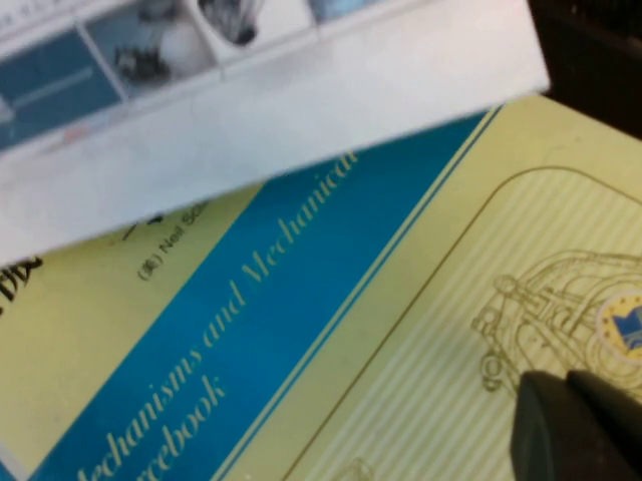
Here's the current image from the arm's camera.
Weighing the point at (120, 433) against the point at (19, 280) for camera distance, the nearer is the point at (120, 433).
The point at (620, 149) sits 16 cm from the camera.
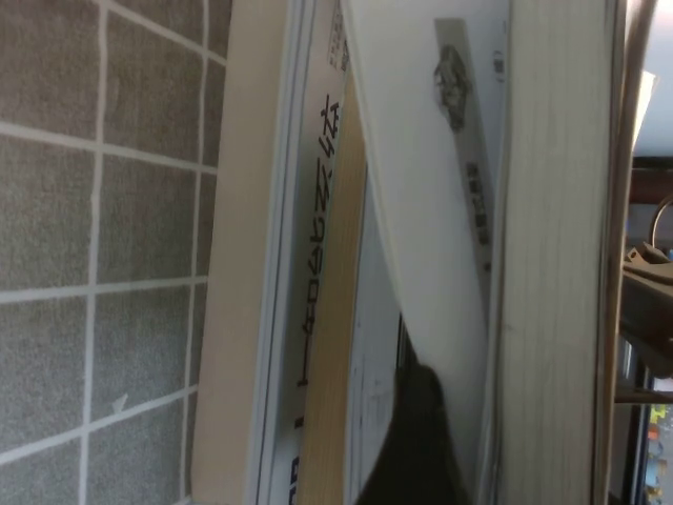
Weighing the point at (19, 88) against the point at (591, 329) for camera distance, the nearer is the point at (591, 329).
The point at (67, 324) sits 17 cm from the camera.
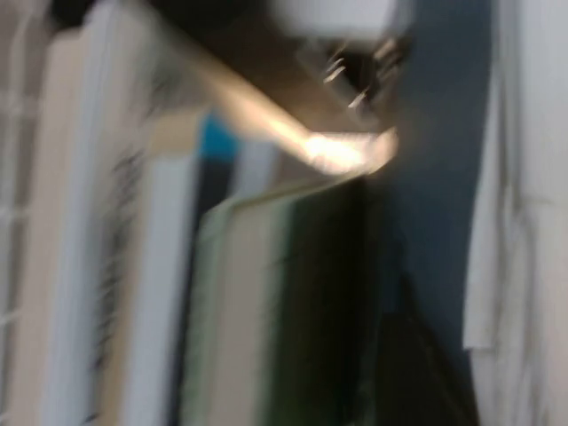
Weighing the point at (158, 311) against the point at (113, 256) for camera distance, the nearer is the point at (158, 311).
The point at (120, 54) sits 19 cm from the camera.
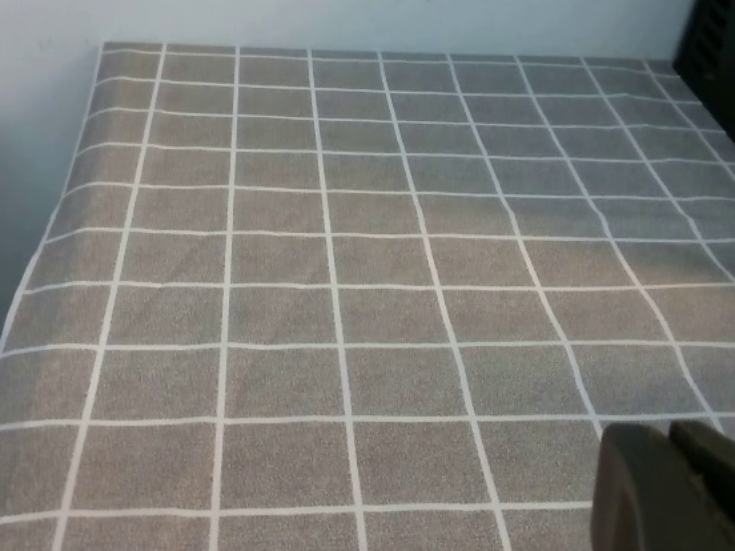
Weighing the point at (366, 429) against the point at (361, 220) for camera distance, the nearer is the point at (366, 429).
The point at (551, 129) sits 51 cm from the camera.
